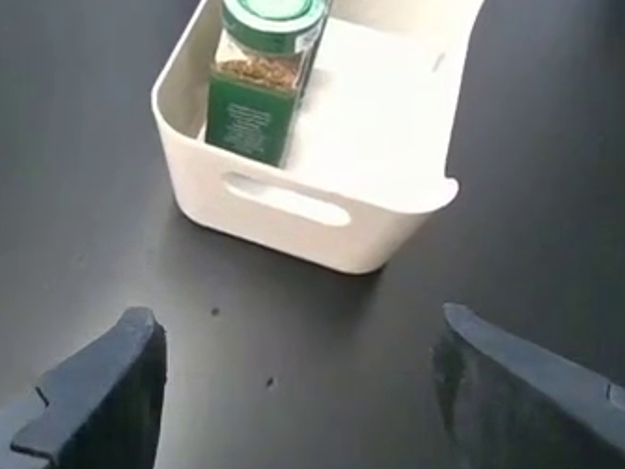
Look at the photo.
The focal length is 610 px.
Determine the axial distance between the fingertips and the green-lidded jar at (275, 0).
Looks like 0.176 metres.
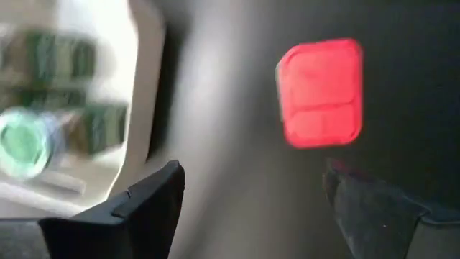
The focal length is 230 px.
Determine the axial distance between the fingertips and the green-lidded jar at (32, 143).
Looks like 0.043 metres.
